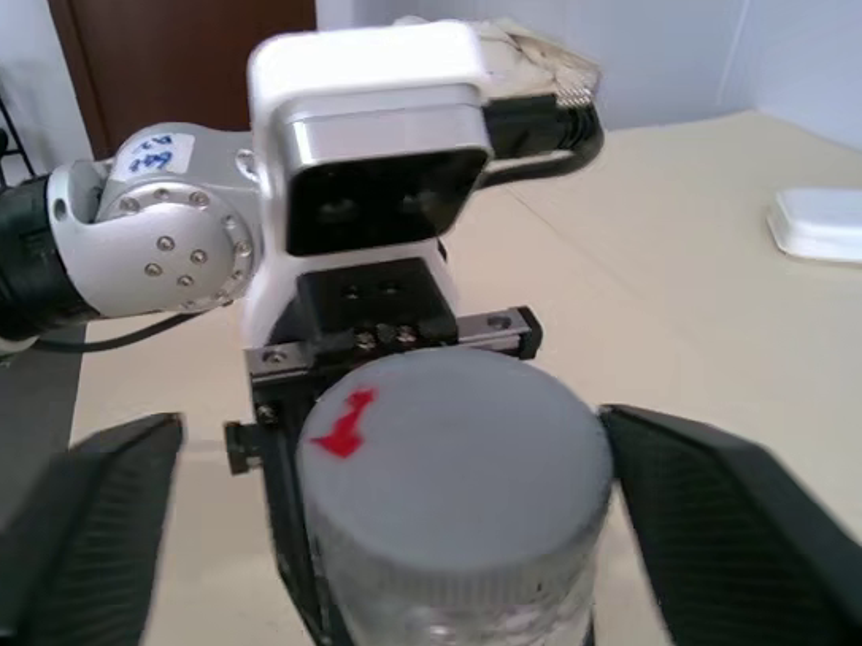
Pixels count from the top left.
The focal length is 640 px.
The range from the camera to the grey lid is 9 cm.
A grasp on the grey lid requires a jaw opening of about 5 cm.
